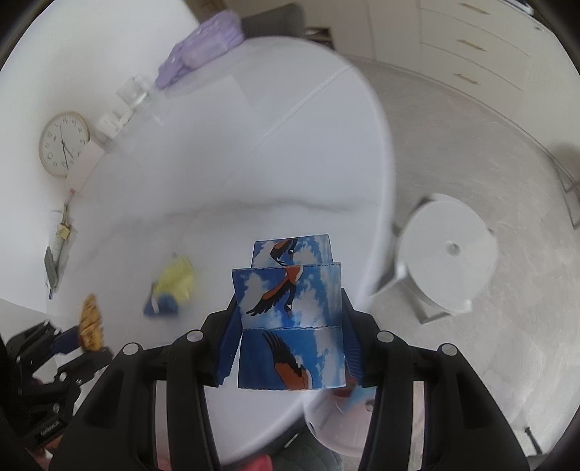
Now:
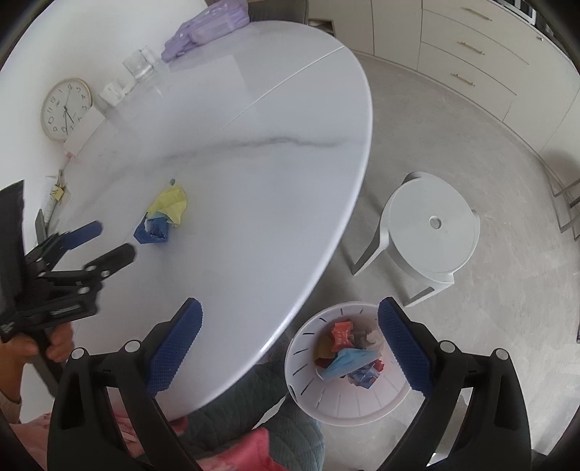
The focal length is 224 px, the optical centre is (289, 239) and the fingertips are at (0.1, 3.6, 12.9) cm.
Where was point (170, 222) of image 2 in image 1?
[177, 300]
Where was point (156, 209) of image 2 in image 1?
[161, 287]
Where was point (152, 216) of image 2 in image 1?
[158, 293]
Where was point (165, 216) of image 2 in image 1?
[171, 295]
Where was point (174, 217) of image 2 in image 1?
[181, 295]
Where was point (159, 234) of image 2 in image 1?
[168, 309]
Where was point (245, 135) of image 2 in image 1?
[249, 194]
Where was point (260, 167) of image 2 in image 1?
[269, 238]
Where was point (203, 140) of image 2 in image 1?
[204, 197]
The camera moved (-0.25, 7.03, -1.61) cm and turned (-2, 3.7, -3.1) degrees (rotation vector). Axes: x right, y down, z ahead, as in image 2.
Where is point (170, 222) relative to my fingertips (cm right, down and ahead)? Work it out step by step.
Match in image 1: (177, 300)
Lens distortion: too large to triangulate
Estimated depth ≈ 23.6 cm
Right of the camera ≈ -14.0 cm
Down from the camera ≈ -1.9 cm
From the fingertips = (right, down, depth) - fingertips = (-14.0, -1.9, 23.6) - (0.1, 3.6, 12.9) = (-14.1, -5.5, 10.7) cm
Between the fingers? no
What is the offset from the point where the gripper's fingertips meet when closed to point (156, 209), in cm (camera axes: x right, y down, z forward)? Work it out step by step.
Match in image 1: (161, 287)
Lens distortion: too large to triangulate
Estimated depth ≈ 21.6 cm
Right of the camera ≈ -14.7 cm
Down from the camera ≈ -3.3 cm
From the fingertips = (right, down, depth) - fingertips = (-14.7, -3.3, 21.6) - (0.1, 3.6, 12.9) = (-14.8, -6.9, 8.7) cm
Between the fingers? no
